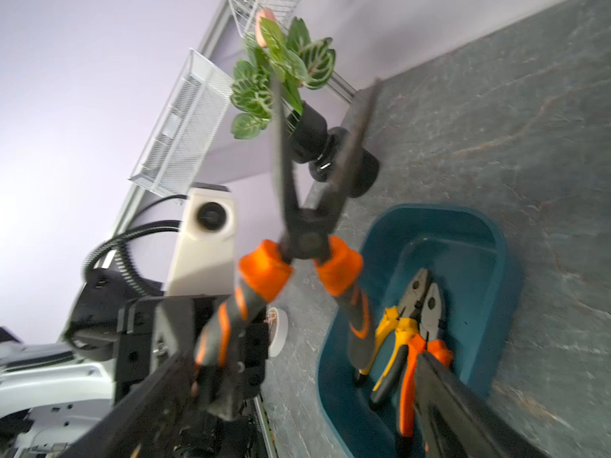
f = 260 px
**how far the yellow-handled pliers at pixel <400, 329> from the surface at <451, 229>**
12.0 centimetres

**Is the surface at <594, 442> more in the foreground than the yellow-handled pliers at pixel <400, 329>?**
Yes

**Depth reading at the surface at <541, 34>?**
32.2 centimetres

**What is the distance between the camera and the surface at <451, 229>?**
29.3 centimetres

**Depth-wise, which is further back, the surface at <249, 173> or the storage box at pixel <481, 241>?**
The surface at <249, 173>

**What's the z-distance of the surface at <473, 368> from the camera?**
20.4 centimetres

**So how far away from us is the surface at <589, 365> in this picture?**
19.4 centimetres

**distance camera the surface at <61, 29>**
50.1 centimetres

